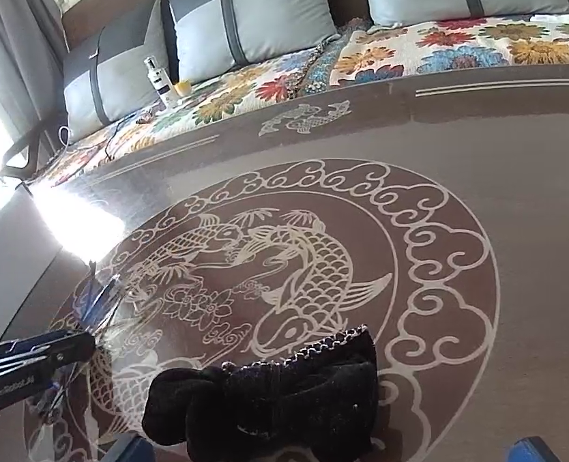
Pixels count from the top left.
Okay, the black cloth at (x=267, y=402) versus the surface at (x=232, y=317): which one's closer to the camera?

The black cloth at (x=267, y=402).

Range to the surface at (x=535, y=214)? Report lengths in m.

0.220 metres.

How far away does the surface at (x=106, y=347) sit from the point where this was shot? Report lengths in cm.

28.2 centimetres.

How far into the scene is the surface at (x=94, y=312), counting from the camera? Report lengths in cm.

32.7 centimetres.

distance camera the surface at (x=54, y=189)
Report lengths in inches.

31.3 inches.

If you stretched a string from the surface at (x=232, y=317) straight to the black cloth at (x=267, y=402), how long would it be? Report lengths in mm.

103 millimetres.

